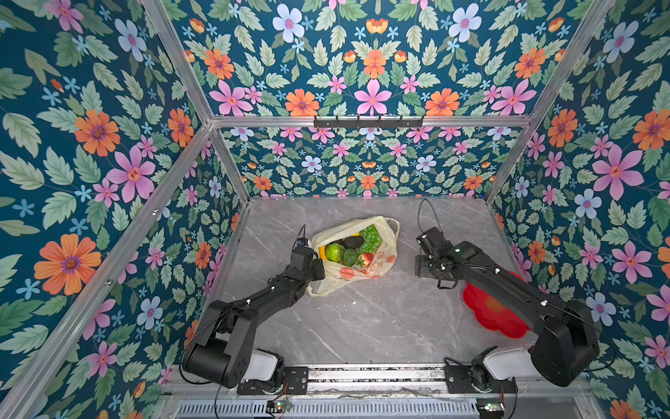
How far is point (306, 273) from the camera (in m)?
0.775
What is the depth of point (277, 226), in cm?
113.8
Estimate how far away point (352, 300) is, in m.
0.915
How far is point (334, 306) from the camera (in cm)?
90.0
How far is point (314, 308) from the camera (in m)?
0.900
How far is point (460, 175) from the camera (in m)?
1.170
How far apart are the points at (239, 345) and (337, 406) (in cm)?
44.2
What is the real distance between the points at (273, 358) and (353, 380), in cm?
27.2
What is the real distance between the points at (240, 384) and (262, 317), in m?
0.372
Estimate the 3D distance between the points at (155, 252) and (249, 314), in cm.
47.6
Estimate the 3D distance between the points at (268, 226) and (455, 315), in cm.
83.0
